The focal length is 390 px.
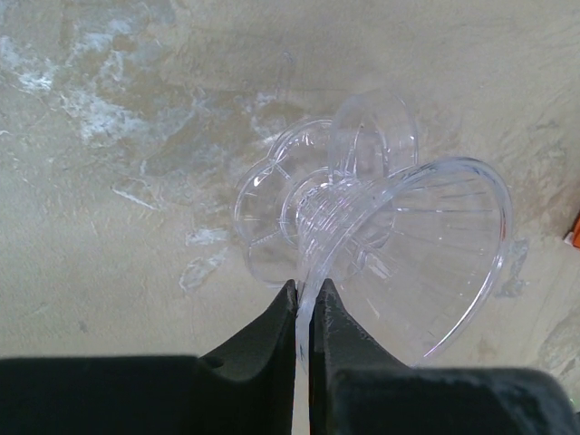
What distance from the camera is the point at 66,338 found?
0.21 m

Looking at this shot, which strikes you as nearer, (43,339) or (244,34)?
(244,34)

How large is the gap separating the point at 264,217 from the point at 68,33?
0.380 ft

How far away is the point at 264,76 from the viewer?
190 millimetres

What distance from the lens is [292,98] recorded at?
197 millimetres

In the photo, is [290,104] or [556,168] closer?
[290,104]

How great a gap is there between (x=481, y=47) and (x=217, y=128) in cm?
15.7

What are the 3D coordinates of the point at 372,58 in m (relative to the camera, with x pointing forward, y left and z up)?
(0.200, -0.043, 0.083)

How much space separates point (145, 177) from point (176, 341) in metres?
0.10

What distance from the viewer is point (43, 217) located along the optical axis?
18.8cm

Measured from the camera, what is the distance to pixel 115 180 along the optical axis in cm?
19.1

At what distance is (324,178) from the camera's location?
0.21m

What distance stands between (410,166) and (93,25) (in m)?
0.16

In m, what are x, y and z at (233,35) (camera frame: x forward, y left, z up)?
(0.180, 0.025, 0.082)

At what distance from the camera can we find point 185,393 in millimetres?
34

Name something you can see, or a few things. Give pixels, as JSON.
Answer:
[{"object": "clear plastic ribbed dripper", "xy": [414, 245]}]

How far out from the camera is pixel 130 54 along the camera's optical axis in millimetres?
173

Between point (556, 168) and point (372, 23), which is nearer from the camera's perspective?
point (372, 23)
